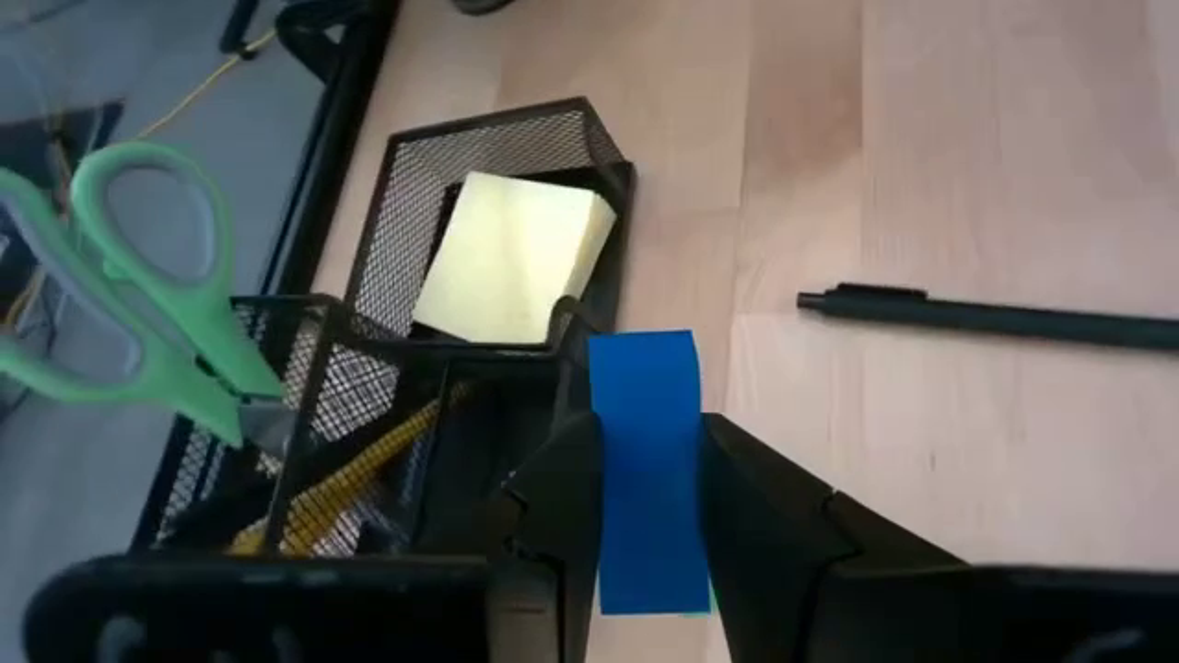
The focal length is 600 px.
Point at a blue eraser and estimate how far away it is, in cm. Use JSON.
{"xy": [643, 398], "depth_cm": 11.2}
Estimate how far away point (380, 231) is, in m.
0.28
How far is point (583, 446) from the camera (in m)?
0.09
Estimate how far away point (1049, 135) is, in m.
0.21
